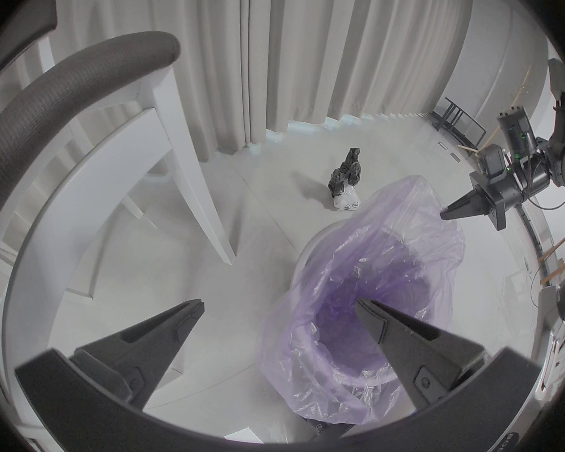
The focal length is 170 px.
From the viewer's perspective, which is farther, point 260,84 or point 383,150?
point 383,150

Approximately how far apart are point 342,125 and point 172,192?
1.02m

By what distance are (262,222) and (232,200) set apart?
0.425 feet

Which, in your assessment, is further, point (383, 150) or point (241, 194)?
point (383, 150)

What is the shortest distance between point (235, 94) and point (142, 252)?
1.893ft

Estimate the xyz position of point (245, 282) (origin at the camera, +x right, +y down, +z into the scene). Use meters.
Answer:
(-0.093, 0.144, 0.403)

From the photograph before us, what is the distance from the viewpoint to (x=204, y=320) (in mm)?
342

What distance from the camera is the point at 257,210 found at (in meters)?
0.52

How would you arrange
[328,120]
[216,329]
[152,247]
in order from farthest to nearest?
[328,120], [152,247], [216,329]

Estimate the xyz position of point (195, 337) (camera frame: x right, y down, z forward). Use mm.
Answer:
(-204, 268, 316)

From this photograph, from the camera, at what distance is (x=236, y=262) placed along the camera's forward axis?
0.42 metres

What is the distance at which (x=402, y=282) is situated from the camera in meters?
0.22

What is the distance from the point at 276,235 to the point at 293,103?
67.9 cm

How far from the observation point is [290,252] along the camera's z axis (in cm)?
46.0

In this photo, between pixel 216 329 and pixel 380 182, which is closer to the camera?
pixel 216 329

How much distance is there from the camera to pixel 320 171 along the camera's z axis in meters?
0.64

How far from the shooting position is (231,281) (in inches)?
15.67

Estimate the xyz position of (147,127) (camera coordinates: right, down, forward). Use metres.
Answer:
(-0.097, -0.071, 0.084)

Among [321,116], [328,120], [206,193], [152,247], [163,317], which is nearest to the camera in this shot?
[163,317]

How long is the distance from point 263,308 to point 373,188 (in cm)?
61.0

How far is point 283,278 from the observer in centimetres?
42.0

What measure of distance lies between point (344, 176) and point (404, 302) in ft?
1.23

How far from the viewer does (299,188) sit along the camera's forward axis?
1.905ft
